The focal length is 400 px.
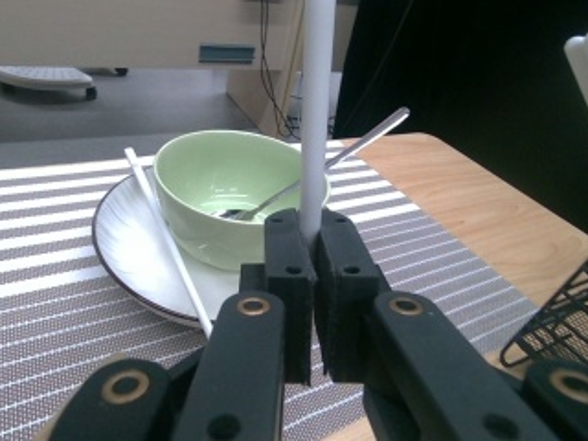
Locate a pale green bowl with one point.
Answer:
[236, 188]

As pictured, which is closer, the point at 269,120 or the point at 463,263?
the point at 463,263

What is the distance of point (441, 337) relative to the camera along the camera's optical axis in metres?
0.065

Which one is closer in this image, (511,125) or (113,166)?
(113,166)

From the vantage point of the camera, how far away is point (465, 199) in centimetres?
46.5

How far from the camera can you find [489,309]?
328 millimetres

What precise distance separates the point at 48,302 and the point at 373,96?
4.513 ft

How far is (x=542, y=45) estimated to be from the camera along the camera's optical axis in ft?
3.319

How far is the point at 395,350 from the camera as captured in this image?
0.210 ft

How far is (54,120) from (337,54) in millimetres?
1157

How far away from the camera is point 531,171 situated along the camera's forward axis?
108.3cm

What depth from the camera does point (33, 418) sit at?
187 millimetres

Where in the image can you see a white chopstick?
[318,83]

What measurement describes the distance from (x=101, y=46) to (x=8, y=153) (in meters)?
0.498

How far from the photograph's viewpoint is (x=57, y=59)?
1.160 meters

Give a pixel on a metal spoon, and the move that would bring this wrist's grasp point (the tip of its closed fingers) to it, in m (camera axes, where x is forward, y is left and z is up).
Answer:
[366, 138], offset (0.179, -0.050, 0.065)

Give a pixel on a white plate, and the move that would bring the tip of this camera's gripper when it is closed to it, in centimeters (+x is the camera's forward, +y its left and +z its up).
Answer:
(122, 248), offset (15.6, 12.2, -1.4)

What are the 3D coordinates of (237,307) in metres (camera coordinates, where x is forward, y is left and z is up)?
(0.071, 0.010, -0.016)

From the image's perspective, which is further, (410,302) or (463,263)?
(463,263)

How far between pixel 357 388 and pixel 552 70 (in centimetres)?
106.1

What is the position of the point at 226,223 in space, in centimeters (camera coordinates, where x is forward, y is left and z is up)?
(22.4, 3.8, -0.2)
